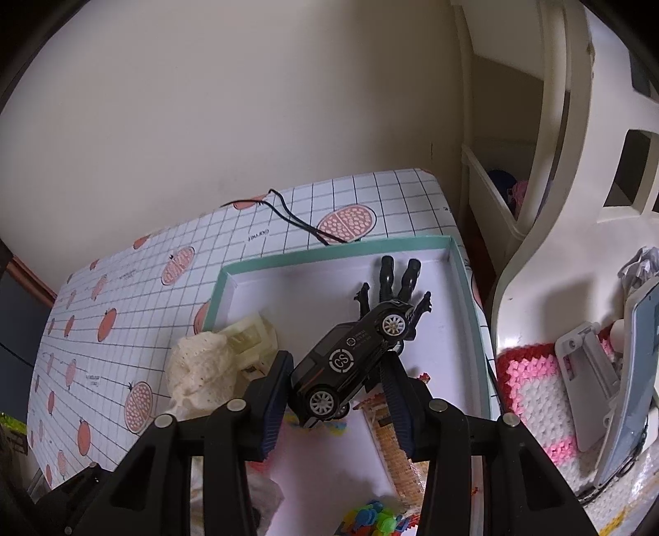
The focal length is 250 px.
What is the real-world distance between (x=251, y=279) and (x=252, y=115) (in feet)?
0.883

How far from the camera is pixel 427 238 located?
7.96 inches

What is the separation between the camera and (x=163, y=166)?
1.216 ft

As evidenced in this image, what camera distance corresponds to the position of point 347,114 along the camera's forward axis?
0.312 meters

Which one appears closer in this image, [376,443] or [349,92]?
[376,443]

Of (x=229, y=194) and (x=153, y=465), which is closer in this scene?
(x=153, y=465)

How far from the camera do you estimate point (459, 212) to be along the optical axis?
0.429 m

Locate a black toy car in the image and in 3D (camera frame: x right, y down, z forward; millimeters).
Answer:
[350, 359], at (7, 28, 103)

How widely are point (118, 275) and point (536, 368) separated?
0.672 m

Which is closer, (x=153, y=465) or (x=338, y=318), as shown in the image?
(x=153, y=465)

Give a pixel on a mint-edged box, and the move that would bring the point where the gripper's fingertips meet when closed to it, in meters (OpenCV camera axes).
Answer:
(329,254), offset (-0.005, -0.070, 0.101)

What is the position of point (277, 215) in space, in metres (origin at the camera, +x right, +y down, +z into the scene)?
(-0.076, -0.102, 0.326)

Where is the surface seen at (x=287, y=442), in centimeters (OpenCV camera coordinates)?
(-3.6, 11.7, 16.9)

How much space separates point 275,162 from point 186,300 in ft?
0.876

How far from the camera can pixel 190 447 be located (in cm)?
6.2

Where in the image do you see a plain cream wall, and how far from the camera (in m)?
[248,102], 0.292 m

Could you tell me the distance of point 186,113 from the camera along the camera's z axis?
0.290 meters

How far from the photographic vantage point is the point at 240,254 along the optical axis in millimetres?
302

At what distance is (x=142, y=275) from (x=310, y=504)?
1.400 feet

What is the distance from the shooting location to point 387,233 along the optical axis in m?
0.262
